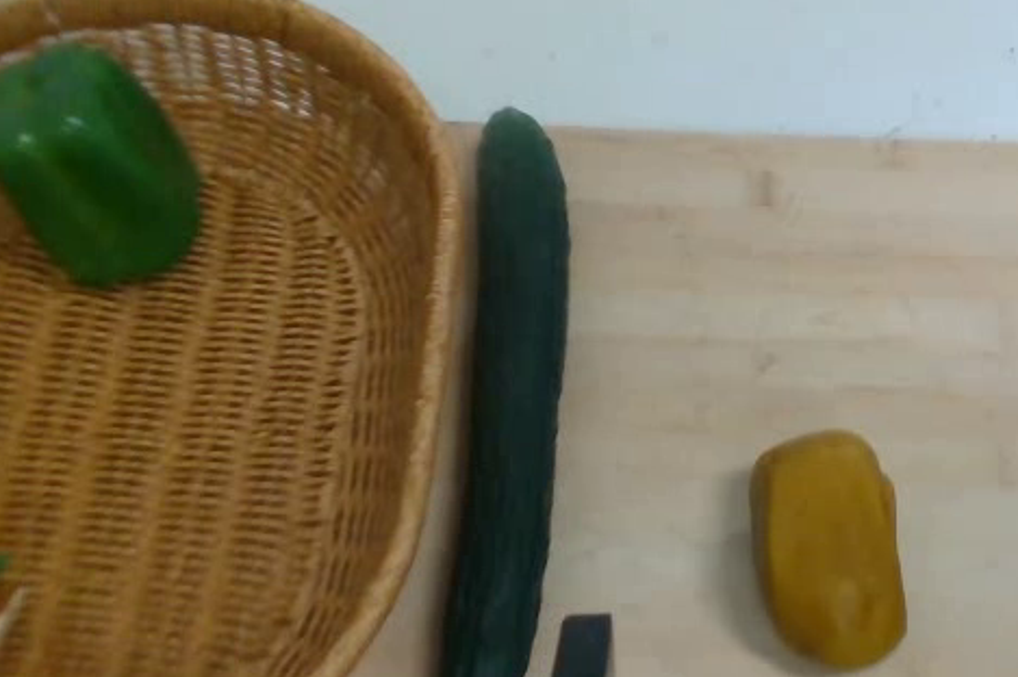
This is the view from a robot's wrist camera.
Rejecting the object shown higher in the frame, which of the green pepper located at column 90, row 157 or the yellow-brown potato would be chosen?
The yellow-brown potato
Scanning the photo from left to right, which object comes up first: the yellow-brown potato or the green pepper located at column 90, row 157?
The green pepper
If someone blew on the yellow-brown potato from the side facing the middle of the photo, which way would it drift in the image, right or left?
Right
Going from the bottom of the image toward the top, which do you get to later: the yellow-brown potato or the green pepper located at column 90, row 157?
The green pepper
